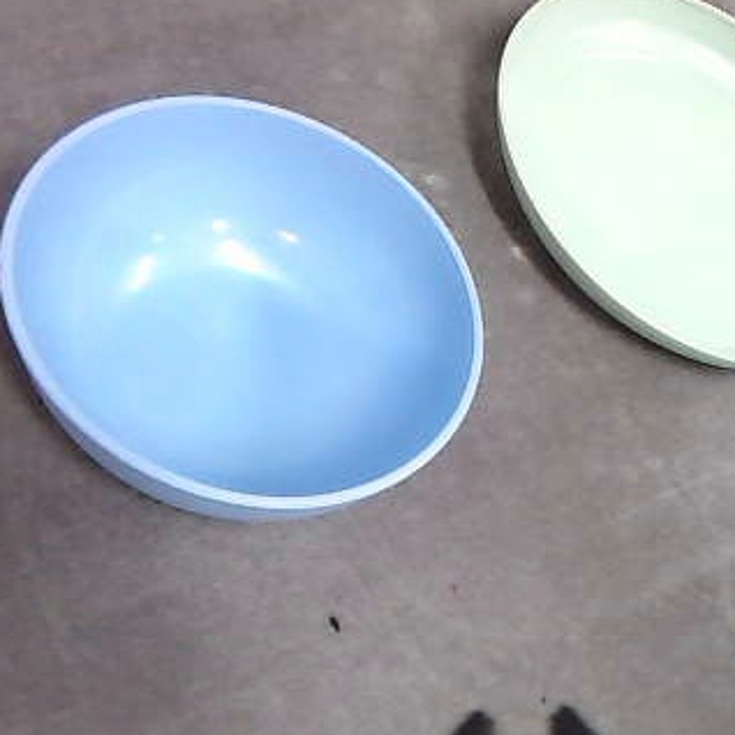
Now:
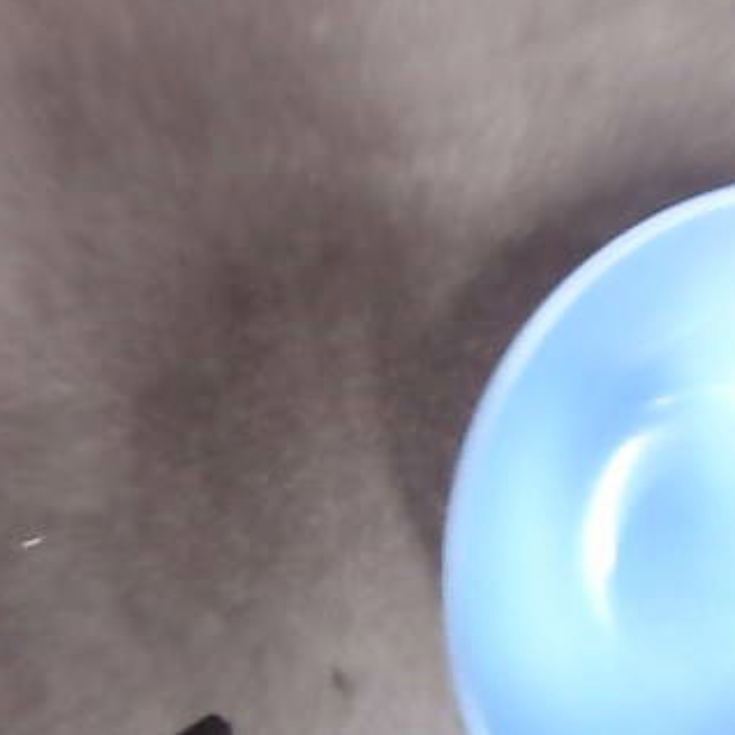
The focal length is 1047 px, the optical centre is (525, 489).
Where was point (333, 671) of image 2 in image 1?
out of view
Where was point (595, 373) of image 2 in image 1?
[108, 222]
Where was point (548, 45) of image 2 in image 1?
[75, 80]
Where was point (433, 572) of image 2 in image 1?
[12, 370]
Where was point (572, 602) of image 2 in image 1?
[111, 373]
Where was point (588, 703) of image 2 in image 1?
[126, 429]
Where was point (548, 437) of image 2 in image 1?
[80, 257]
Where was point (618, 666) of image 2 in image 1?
[148, 414]
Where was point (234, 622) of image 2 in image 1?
out of view
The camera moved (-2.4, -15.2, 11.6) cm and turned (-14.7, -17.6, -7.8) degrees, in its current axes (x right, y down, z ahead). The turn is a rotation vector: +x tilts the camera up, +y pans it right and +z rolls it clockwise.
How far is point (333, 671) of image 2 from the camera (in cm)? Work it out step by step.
Same point in image 1: out of view, so can't triangulate
Estimated depth ~ 21.0 cm
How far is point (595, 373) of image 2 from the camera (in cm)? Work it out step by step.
Same point in image 1: (108, 222)
Lens distortion: small
Corrected for the turn = (108, 222) rotated by (14.7, 17.6, 7.8) degrees = (485, -98)
Disparity in y = -98 - 373 = -471 px
Pixels from centre = -98 - 489 = -587 px
Depth = (focal length * move down - pixels from centre * move ahead) / disparity = (1047 * (-15.2) - (-587) * 11.6) / (-471) = (-15914.4 - (-6809.2)) / (-471) = -9105.2 / (-471) = 19.3 cm
